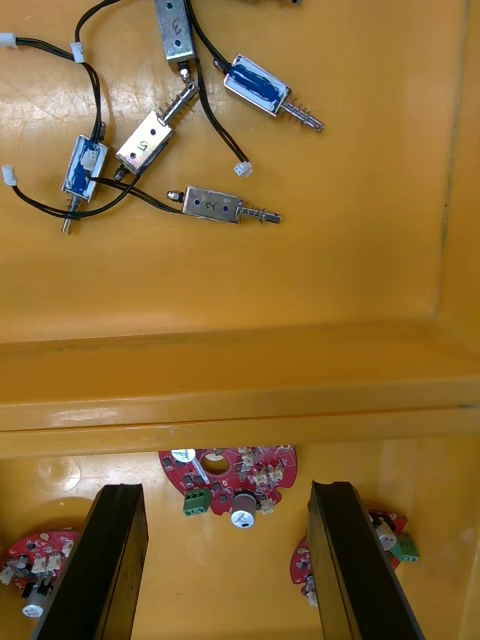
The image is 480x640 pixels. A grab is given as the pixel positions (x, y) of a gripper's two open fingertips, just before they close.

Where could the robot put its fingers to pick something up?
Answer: [[201, 160], [223, 247]]

